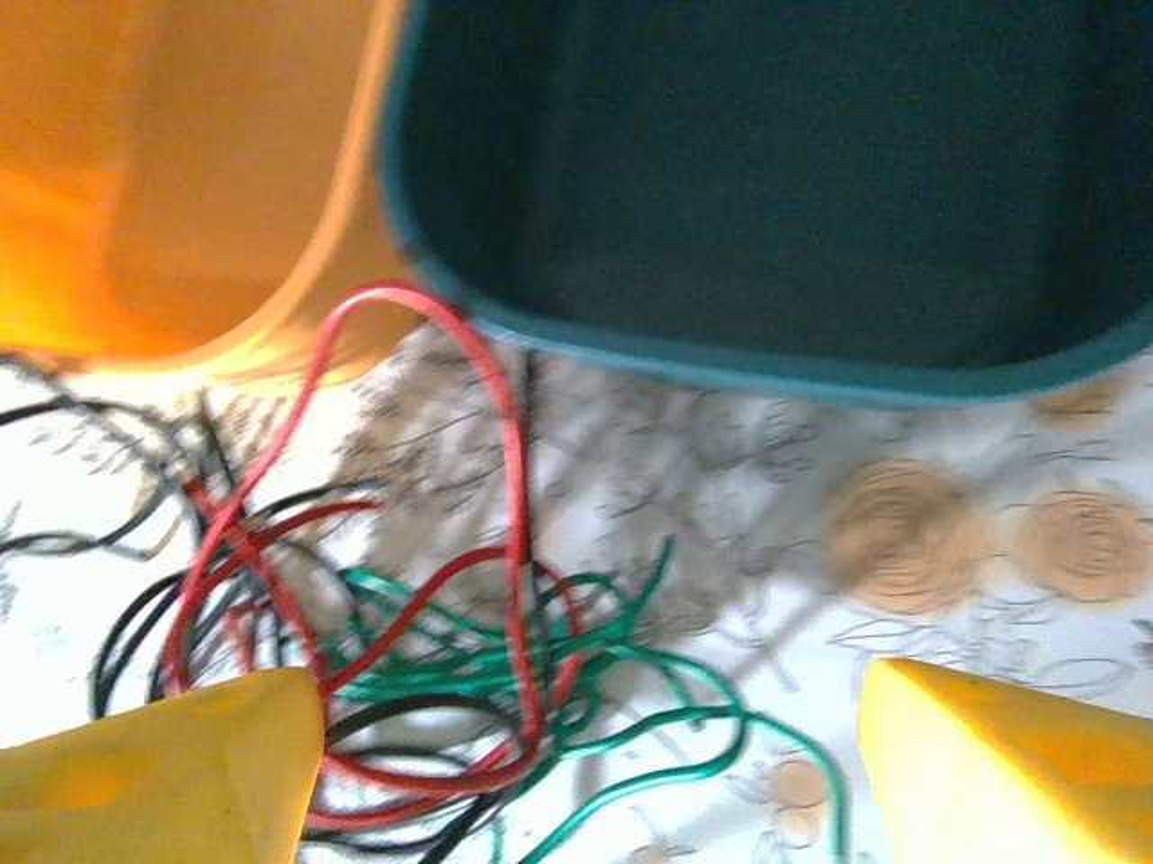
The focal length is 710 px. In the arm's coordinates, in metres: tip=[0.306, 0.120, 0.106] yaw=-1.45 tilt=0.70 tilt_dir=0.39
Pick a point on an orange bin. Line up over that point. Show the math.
Orange bin: pixel (190, 215)
Going straight down, the gripper lands at: (665, 650)
Gap right in the image: about -0.157 m
Gap up in the image: about 0.145 m
Image right, in the arm's axes = (cos(yaw), sin(yaw)) = (cos(-1.45), sin(-1.45)) = (0.121, -0.993)
Image up, in the arm's axes = (-sin(yaw), cos(yaw)) = (0.993, 0.121)
Move = gap right * image right + gap up * image up = -0.157 * (0.121, -0.993) + 0.145 * (0.993, 0.121) = (0.125, 0.173) m
New position = tip + move = (0.306, 0.120) + (0.125, 0.173) = (0.431, 0.293) m
Length of the move = sqrt(0.125^2 + 0.173^2) = 0.213 m
Lined up before the move (within 0.02 m)? 0.213 >= 0.02, so no
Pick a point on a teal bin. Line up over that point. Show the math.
Teal bin: pixel (871, 202)
Going straight down, the gripper lands at: (665, 650)
Gap right in the image: about 0.061 m
Gap up in the image: about 0.115 m
Image right, in the arm's axes = (cos(yaw), sin(yaw)) = (cos(-1.45), sin(-1.45)) = (0.121, -0.993)
Image up, in the arm's axes = (-sin(yaw), cos(yaw)) = (0.993, 0.121)
Move = gap right * image right + gap up * image up = 0.061 * (0.121, -0.993) + 0.115 * (0.993, 0.121) = (0.122, -0.047) m
New position = tip + move = (0.306, 0.120) + (0.122, -0.047) = (0.428, 0.073) m
Length of the move = sqrt(0.122^2 + (-0.047)^2) = 0.131 m
Lined up before the move (within 0.02 m)? 0.131 >= 0.02, so no
